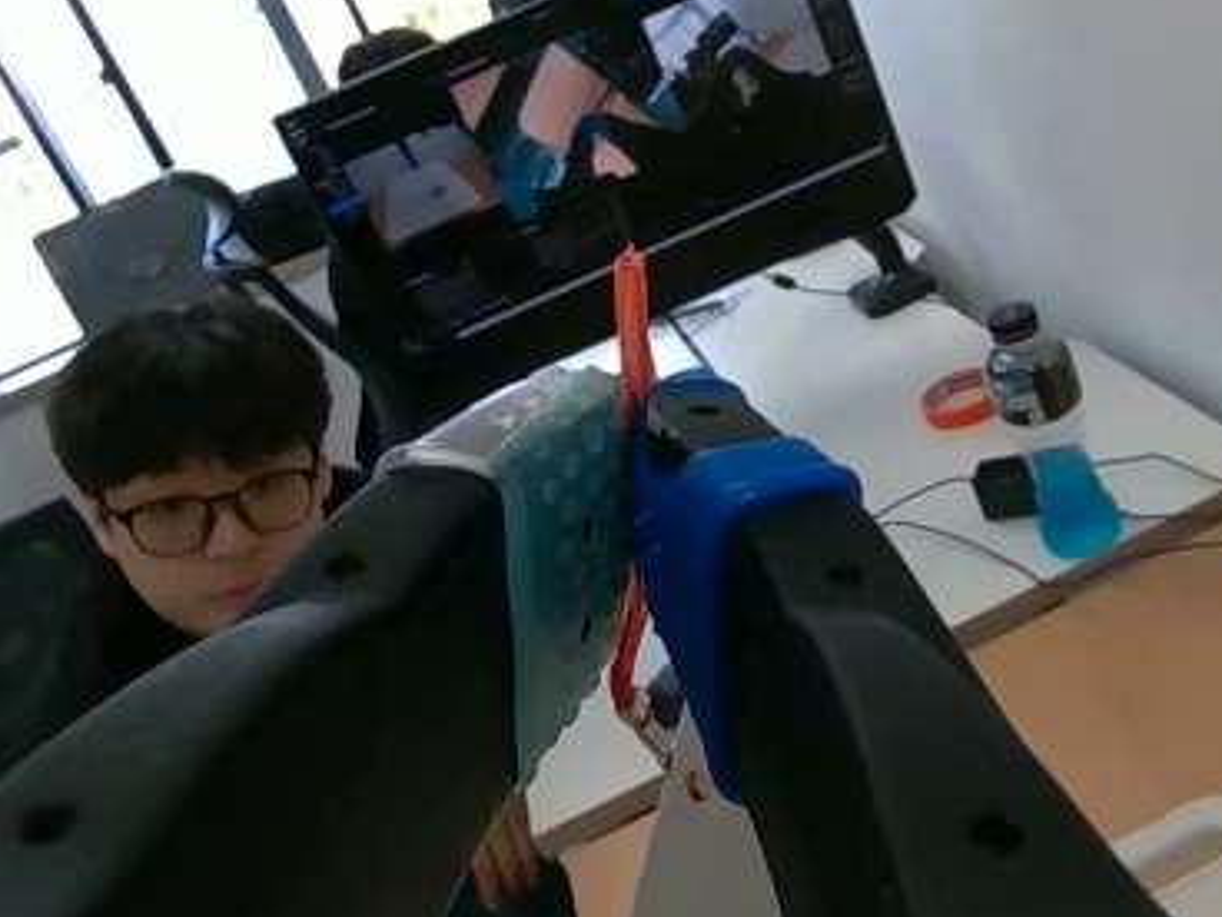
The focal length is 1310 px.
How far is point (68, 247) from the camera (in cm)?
321.0
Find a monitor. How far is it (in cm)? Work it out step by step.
Pixel: (685, 107)
Endpoints: (350, 264), (860, 47)
Apparent size = sqrt((860 - 350)^2 + (264 - 47)^2) = 554 px
Physical size ≈ 60.5 cm
Depth = focal length * physical size / apparent size = 1310 * 60.5 / 554 = 143.1 cm
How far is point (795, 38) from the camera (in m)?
1.42
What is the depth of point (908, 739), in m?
0.07
